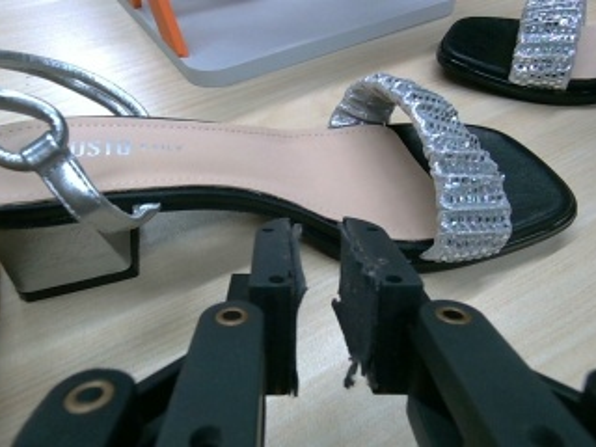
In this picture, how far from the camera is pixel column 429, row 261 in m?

0.169 metres.

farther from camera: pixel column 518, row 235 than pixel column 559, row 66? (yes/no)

No.

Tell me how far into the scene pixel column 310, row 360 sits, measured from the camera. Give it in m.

0.148 metres.

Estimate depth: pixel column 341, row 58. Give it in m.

0.293 metres.

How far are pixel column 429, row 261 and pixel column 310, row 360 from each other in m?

0.064 metres.

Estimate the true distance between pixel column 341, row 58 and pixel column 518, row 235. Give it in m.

0.184 metres.

